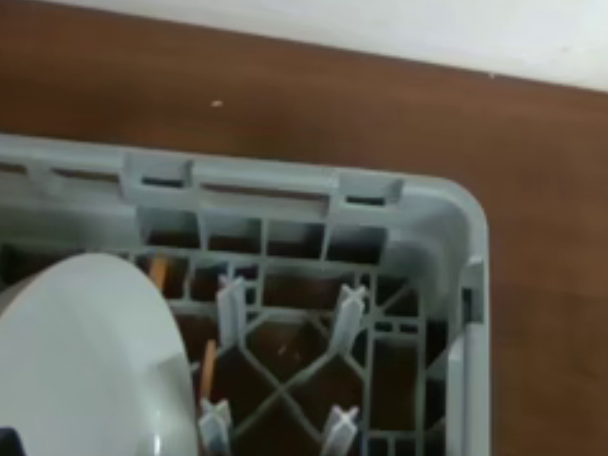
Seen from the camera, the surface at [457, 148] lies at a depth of 51.1 cm.
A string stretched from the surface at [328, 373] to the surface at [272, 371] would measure 2.8 cm.
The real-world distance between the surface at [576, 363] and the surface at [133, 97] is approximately 30.6 cm.
